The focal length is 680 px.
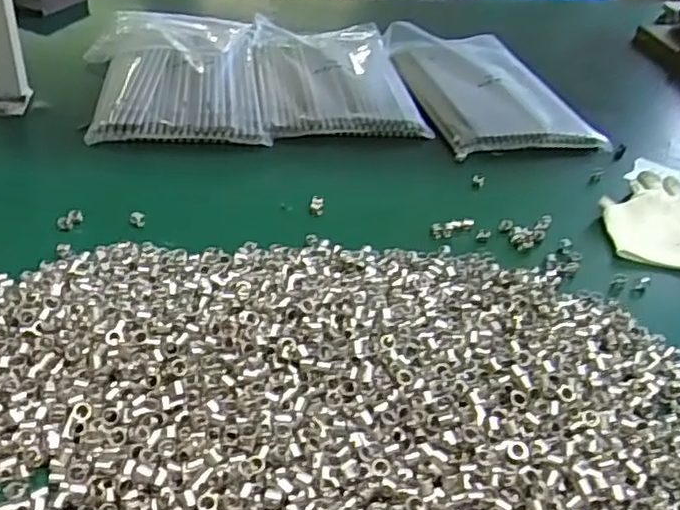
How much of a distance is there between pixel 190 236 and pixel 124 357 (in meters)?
0.17

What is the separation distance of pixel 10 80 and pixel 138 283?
0.39 m

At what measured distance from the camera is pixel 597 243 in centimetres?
62.1

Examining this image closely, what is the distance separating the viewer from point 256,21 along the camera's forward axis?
0.98m

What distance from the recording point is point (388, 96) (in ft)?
2.62

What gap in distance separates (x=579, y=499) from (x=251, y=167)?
0.45 metres

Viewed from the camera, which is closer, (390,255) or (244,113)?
(390,255)

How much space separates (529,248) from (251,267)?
0.829 feet

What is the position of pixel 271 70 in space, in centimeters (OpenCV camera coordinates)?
(-8.5, -23.0, 84.4)

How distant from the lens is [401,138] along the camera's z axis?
765 mm

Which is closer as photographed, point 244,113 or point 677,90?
point 244,113

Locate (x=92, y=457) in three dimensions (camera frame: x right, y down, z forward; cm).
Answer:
(-13.6, 11.2, 37.2)

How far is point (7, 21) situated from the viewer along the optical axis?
705mm

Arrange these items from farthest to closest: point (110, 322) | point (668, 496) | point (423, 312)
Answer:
point (423, 312) > point (110, 322) > point (668, 496)

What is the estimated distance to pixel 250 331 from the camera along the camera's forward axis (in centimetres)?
43.8

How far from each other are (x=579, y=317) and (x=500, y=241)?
0.423 ft

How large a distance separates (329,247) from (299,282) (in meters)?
0.07

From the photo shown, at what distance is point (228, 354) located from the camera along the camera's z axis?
1.390ft

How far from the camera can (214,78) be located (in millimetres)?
800

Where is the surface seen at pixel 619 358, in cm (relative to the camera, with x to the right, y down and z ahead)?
(19.5, 7.2, 47.5)

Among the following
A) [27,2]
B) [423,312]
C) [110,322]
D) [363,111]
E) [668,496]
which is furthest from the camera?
[27,2]

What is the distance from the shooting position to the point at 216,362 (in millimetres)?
420

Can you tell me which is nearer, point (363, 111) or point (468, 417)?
point (468, 417)
